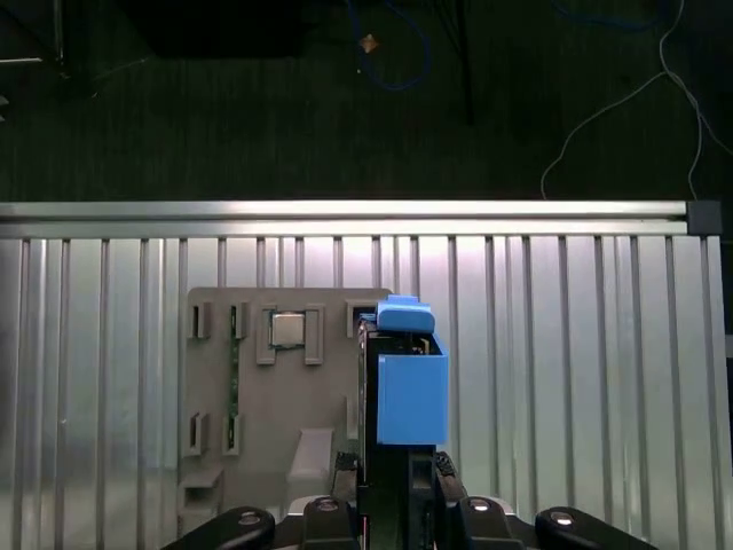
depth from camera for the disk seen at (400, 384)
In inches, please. 5
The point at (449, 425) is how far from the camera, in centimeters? 46
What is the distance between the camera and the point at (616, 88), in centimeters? 136
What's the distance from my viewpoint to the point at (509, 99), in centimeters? 134
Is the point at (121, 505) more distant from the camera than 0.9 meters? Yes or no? No.
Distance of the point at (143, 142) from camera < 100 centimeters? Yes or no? No.
